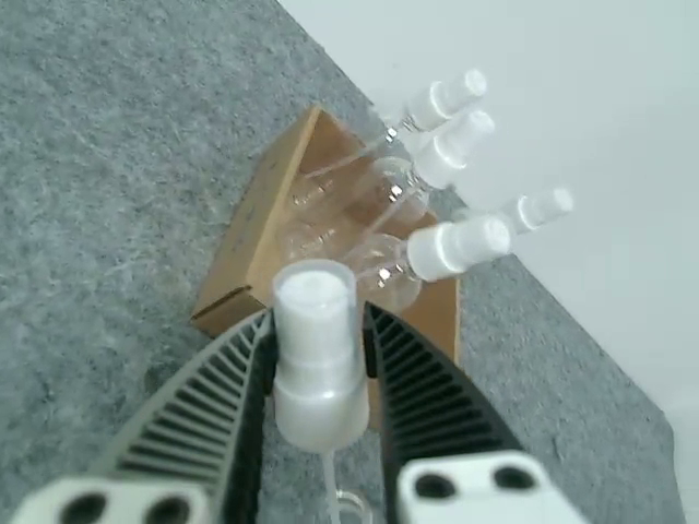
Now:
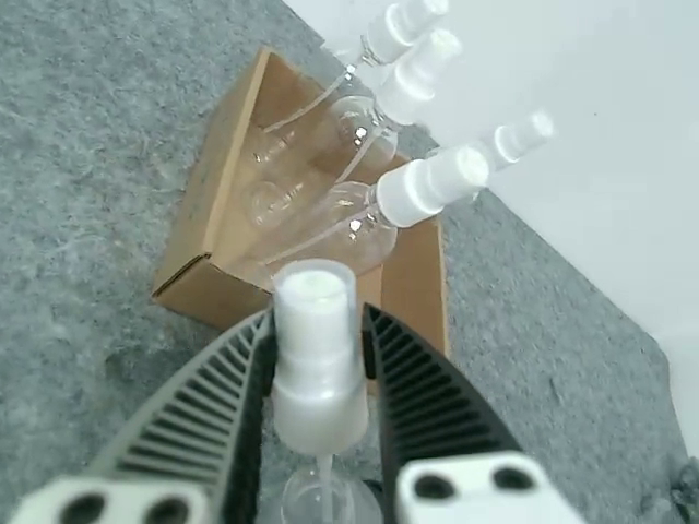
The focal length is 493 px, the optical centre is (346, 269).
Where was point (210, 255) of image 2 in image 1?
[250, 288]
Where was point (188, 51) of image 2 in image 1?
[245, 101]
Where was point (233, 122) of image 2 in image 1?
[280, 169]
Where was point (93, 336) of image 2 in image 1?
[137, 349]
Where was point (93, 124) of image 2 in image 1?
[157, 160]
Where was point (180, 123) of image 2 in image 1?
[232, 164]
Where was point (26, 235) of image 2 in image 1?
[91, 253]
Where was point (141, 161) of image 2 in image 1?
[194, 195]
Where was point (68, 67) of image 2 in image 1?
[143, 108]
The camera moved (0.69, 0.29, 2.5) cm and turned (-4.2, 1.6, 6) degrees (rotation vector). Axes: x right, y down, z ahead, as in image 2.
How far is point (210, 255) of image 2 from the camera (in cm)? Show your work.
Match in image 1: (250, 288)
Lens distortion: small
Without the rotation = (250, 288) rotated by (4.2, -1.6, -6) degrees = (236, 263)
Disparity in x = 236 - 210 = 26 px
Pixels from centre = 236 - 346 = -110 px
Depth = (focal length · move right - pixels from centre · move ahead) / disparity = (493 · 0.69 - (-110) · 2.5) / 26 = (340.17 - (-275)) / 26 = 615.17 / 26 = 23.7 cm
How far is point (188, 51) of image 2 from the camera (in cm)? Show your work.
Match in image 1: (245, 101)
Lens distortion: small
Without the rotation = (245, 101) rotated by (4.2, -1.6, -6) degrees = (208, 71)
Disparity in x = 208 - 188 = 20 px
Pixels from centre = 208 - 346 = -138 px
Depth = (focal length · move right - pixels from centre · move ahead) / disparity = (493 · 0.69 - (-138) · 2.5) / 20 = (340.17 - (-345)) / 20 = 685.17 / 20 = 34.3 cm
